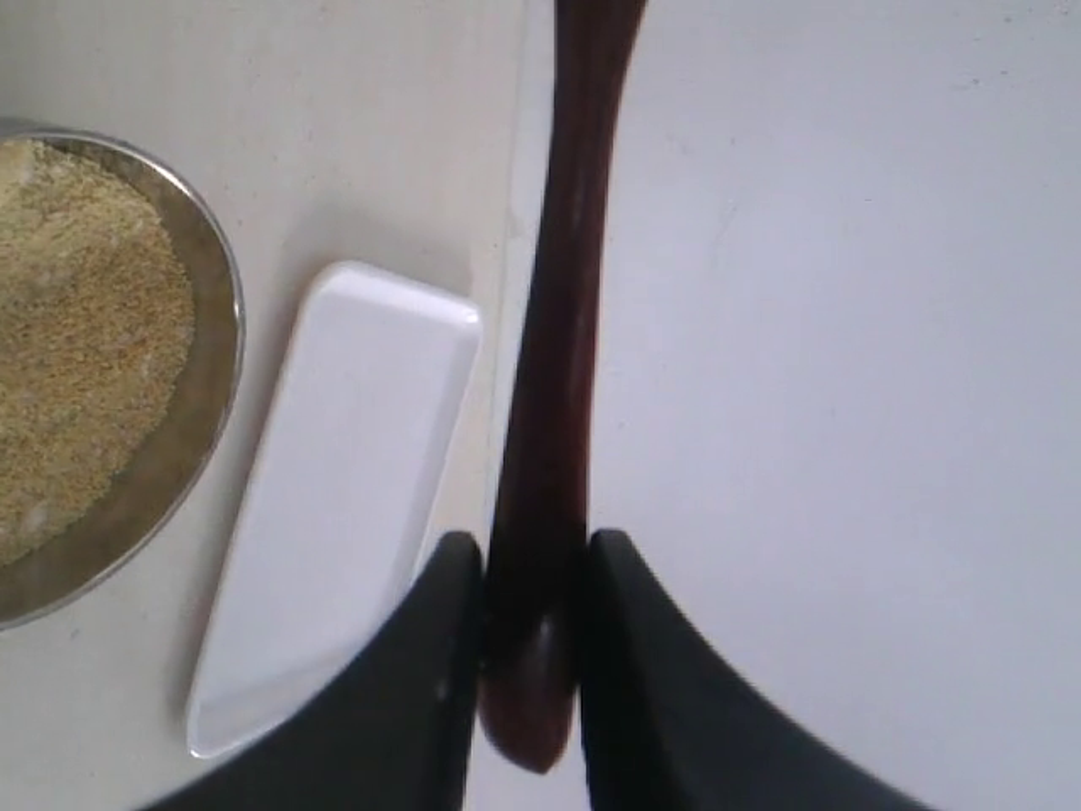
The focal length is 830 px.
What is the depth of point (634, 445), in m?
0.602
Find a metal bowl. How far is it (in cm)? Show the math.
Pixel: (210, 338)
Edge pixels: (121, 144), (121, 565)
Size in the image = 565 − 144 = 421 px
Physical size ≈ 12.9 cm
Depth = focal length × physical size ÷ size in the image = 830 × 12.9 ÷ 421 = 25.4 cm
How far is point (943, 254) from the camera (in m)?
0.462
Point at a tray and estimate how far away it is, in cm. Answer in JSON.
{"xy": [338, 507], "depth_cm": 48.6}
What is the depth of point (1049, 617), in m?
0.501
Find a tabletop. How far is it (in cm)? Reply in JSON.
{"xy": [845, 423], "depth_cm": 52.0}
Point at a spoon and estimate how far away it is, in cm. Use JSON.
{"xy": [564, 338], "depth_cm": 11.2}
